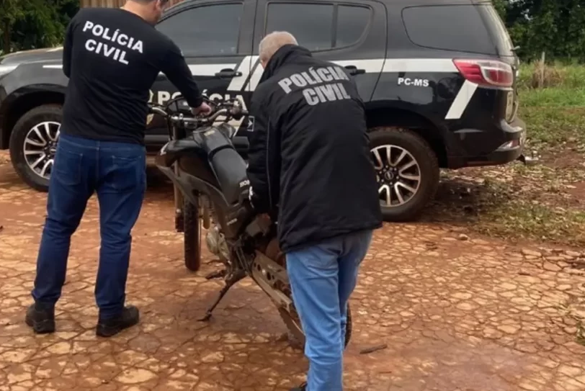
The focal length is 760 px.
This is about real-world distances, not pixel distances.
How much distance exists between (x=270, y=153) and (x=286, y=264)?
1.76 ft

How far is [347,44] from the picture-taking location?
259 inches

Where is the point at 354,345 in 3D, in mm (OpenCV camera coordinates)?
(340, 827, 4170)

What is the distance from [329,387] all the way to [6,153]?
7.11 metres

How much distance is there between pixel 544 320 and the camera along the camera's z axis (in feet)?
15.0

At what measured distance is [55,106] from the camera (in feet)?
22.8

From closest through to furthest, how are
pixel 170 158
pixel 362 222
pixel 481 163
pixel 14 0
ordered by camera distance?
pixel 362 222
pixel 170 158
pixel 481 163
pixel 14 0

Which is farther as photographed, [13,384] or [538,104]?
[538,104]

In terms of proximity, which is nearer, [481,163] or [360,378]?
[360,378]

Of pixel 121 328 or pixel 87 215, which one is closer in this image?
pixel 121 328

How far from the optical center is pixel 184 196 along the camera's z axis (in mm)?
4584

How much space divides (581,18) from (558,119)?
27.0 m

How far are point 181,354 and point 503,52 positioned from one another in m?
3.92

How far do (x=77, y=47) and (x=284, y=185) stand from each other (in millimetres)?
1612

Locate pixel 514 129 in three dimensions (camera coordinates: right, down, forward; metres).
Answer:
(1.86, -0.55, 6.39)

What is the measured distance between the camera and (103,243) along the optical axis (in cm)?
409

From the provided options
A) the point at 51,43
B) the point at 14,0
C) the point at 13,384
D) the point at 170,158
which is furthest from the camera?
the point at 51,43

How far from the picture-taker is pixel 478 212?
22.8ft

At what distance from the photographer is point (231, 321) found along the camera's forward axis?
4426 millimetres

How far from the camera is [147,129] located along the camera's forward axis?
674 cm

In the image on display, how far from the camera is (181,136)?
461 cm

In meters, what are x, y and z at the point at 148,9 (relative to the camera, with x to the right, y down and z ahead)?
(-0.75, -0.98, 3.97)

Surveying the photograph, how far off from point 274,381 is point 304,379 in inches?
6.0
